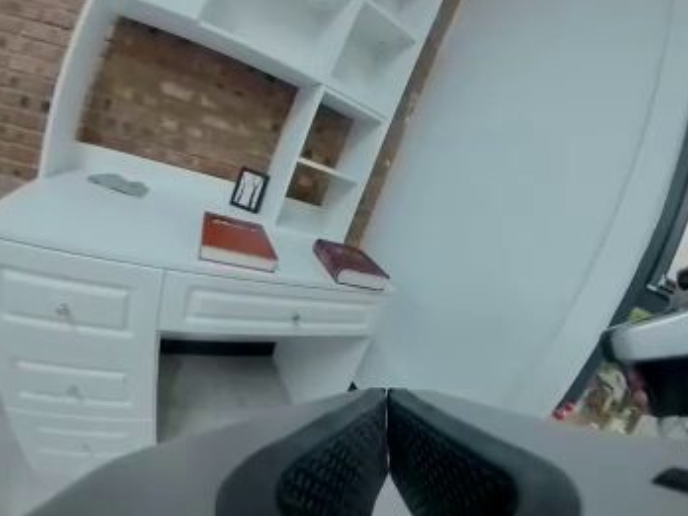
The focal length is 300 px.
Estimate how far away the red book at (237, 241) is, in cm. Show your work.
Physical size ≈ 16.7 cm
Opposite edges: (202, 235), (274, 249)
Size in the image = √((274 − 202)² + (249 − 235)²) = 73 px
Depth = focal length × physical size ÷ size in the image = 300 × 16.7 ÷ 73 = 68.6 cm
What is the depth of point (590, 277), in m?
0.76
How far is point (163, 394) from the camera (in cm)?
94.1
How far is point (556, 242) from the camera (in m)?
0.86
